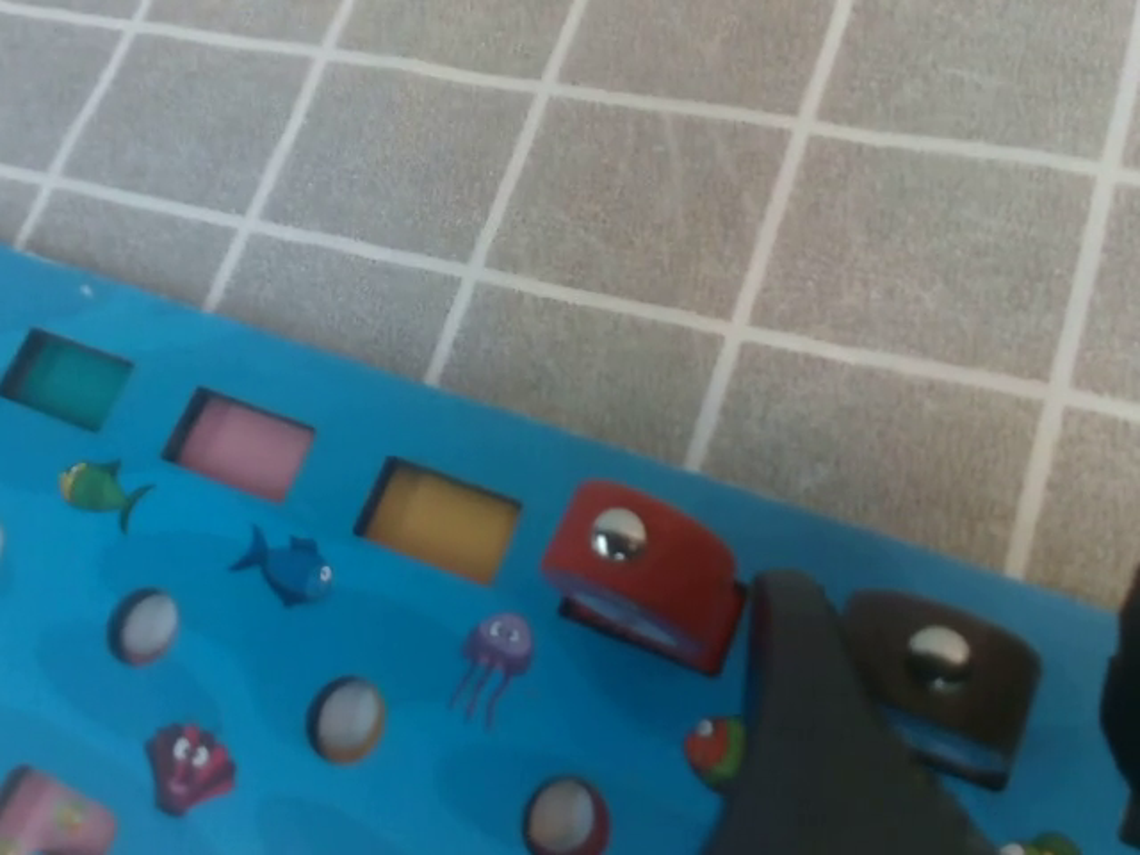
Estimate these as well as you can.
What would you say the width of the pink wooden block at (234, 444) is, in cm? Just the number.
1.3
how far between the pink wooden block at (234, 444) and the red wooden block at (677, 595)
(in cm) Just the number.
8.7
